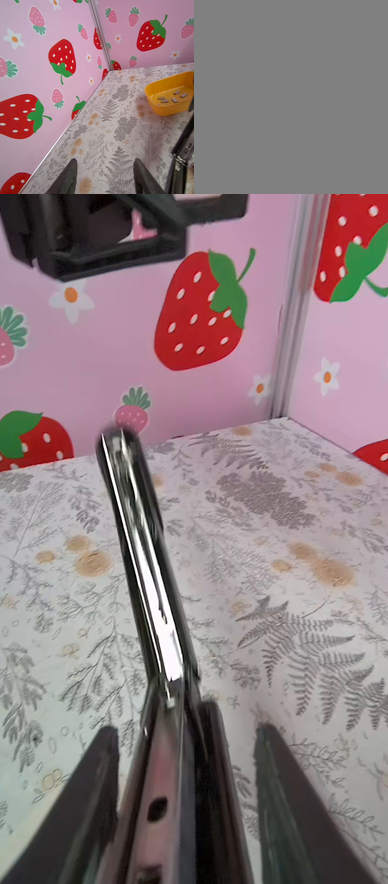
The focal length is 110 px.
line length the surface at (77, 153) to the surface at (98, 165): 4.5 in
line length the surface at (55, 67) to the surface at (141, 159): 21.1 in
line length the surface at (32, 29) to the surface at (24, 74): 7.2 in
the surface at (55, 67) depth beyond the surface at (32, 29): 3.3 in
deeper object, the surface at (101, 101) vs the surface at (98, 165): the surface at (101, 101)
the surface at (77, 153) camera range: 17.9 in
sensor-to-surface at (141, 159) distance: 13.4 in
